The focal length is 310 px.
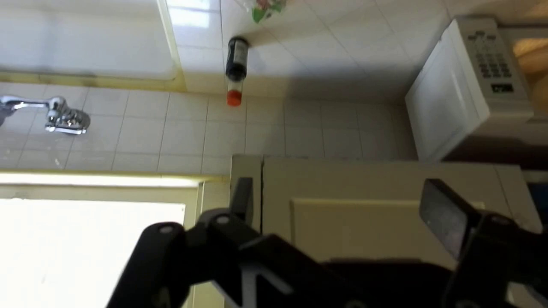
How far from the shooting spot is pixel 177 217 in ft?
2.624

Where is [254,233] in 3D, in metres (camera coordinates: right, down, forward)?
(-0.007, 0.027, 0.106)

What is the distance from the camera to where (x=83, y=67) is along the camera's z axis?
847 millimetres

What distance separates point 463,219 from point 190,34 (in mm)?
708

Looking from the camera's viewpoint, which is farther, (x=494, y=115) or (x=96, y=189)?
(x=96, y=189)

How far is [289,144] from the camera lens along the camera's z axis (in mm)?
849

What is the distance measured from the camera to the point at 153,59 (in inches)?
34.03

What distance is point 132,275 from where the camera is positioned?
0.087 meters

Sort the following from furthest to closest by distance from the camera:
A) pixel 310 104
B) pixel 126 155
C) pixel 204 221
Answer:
pixel 310 104
pixel 126 155
pixel 204 221

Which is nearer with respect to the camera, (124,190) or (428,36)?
(428,36)

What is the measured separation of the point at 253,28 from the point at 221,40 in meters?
0.086

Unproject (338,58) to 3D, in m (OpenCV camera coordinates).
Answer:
(0.152, -0.238, 0.774)

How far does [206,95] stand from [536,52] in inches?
31.45

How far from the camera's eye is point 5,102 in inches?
28.81

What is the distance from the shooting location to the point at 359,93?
2.943 feet

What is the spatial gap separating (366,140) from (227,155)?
15.22 inches

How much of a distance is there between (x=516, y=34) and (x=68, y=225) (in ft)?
3.638

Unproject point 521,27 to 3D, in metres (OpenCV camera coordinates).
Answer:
(0.533, -0.279, 0.684)

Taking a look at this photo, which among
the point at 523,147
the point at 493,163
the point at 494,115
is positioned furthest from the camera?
the point at 493,163

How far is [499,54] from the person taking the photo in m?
0.610

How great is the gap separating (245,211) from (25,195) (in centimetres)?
88.4

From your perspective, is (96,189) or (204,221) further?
(96,189)

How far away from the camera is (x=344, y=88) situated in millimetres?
882
